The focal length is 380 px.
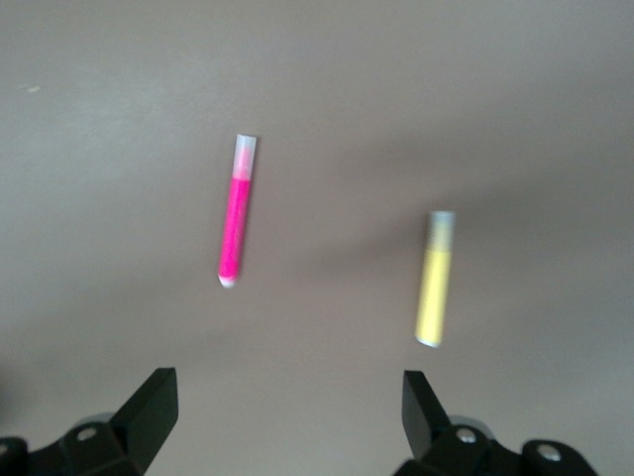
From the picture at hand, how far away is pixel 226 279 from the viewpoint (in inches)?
13.90

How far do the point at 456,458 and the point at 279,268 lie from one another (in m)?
0.269

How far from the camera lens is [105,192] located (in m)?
0.328

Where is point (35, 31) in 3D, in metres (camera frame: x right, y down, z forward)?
(-0.216, -0.158, 0.290)

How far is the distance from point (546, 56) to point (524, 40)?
23 mm

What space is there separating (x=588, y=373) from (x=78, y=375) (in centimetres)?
52.4

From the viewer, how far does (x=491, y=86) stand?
0.312 m

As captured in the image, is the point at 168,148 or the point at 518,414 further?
the point at 518,414

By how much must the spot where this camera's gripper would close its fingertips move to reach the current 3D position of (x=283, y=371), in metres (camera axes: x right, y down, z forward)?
(-0.025, 0.073, 0.222)

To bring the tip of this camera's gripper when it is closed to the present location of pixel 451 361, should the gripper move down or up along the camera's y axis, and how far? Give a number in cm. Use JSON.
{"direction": "down", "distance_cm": 6.4}

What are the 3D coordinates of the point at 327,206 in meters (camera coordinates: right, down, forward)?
(0.007, -0.029, 0.337)

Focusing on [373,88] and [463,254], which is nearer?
[373,88]

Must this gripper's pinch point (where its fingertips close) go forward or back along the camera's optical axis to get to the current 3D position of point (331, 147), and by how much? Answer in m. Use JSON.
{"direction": "forward", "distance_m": 0.158}

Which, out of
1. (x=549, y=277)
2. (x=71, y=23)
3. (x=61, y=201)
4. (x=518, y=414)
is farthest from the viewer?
(x=518, y=414)

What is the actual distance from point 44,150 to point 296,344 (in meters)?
0.279

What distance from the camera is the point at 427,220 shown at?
0.344 metres

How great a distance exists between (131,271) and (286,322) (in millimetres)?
151

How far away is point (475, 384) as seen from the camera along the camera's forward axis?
39.8 cm

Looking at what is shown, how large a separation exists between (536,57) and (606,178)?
0.126m

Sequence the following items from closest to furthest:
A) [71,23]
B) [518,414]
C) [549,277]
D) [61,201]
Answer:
[71,23], [61,201], [549,277], [518,414]

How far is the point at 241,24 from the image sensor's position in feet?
0.960

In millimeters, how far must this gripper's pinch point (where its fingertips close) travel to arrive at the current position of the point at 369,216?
202

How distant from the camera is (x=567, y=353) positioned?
0.390 metres

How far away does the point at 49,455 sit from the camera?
0.102 meters

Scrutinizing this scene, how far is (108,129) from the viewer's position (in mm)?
312

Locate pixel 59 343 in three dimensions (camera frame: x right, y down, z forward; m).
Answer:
(-0.252, 0.101, 0.369)

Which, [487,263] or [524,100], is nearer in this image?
[524,100]
